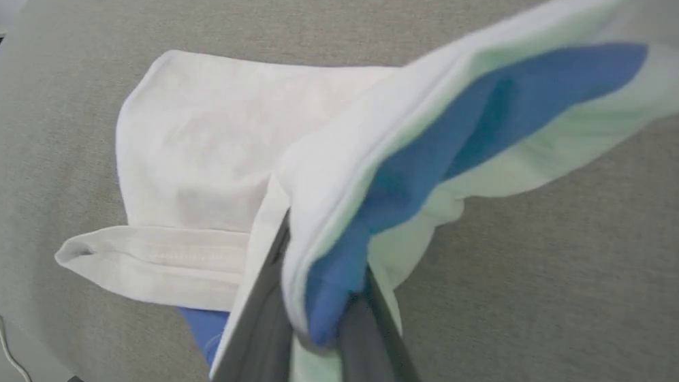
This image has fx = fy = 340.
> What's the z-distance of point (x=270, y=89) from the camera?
About 21.1 centimeters.
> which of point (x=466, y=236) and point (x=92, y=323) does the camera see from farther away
Point (x=92, y=323).
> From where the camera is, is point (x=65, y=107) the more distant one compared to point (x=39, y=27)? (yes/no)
No.
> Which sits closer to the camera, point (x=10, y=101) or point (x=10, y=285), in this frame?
Point (x=10, y=285).
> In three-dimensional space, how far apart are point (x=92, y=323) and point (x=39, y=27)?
About 41.6 centimeters.
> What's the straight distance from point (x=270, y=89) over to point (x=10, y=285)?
About 29.8 centimeters.
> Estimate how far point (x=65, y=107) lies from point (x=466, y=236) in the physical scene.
About 38.4 centimeters.
